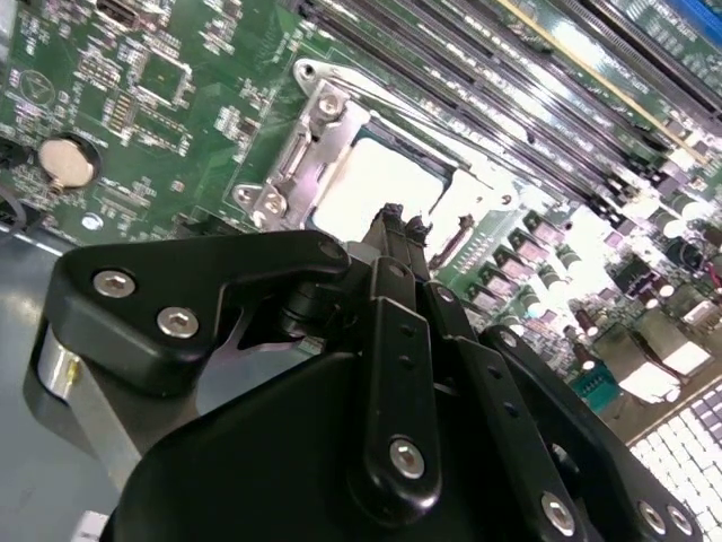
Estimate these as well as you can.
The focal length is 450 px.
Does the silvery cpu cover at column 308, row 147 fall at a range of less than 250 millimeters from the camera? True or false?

True.

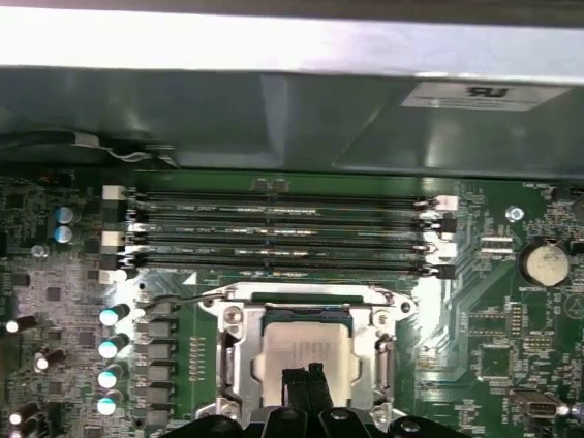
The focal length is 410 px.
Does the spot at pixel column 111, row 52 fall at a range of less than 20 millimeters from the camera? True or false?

False.

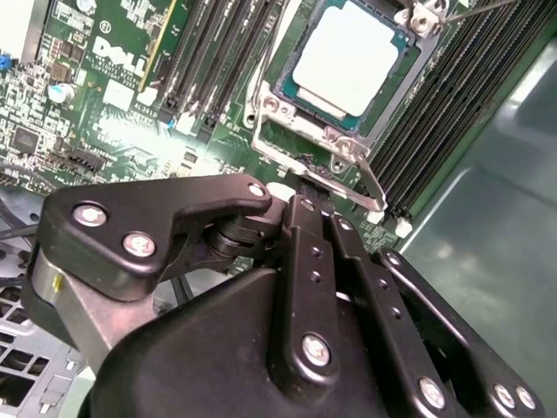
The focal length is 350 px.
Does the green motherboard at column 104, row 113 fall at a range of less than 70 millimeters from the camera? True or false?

False.

